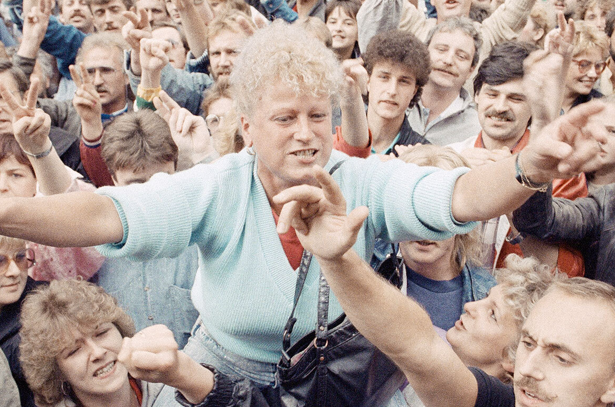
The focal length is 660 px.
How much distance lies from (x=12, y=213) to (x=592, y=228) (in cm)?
223

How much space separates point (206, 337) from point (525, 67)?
1.42 m

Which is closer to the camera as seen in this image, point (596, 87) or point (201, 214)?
point (201, 214)

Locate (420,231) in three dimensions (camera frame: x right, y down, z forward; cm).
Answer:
(30, 7, 176)

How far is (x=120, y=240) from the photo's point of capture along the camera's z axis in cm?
161

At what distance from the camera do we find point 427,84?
391 centimetres

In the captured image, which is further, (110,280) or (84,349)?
(110,280)

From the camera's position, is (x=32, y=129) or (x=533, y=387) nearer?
(x=533, y=387)

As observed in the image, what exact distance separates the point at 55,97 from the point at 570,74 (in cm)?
352

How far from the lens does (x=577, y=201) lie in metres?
2.78

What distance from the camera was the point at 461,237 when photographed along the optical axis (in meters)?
2.61

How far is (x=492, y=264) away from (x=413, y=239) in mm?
1181

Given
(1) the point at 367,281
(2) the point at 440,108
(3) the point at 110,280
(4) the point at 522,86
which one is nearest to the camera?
(1) the point at 367,281

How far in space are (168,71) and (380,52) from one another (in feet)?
4.48

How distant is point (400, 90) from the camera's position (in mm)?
3314

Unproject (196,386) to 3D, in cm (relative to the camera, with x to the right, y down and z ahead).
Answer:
(-26, 43, 156)

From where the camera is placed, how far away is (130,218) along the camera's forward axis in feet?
5.25

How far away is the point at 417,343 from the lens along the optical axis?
1.45 meters

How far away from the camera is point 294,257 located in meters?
1.86

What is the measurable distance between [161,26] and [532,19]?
2.69m

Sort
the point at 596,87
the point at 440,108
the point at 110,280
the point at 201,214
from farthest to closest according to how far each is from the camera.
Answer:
the point at 596,87, the point at 440,108, the point at 110,280, the point at 201,214

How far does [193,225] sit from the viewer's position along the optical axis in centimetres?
176

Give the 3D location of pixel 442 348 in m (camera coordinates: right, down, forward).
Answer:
(0.30, 0.32, 1.49)
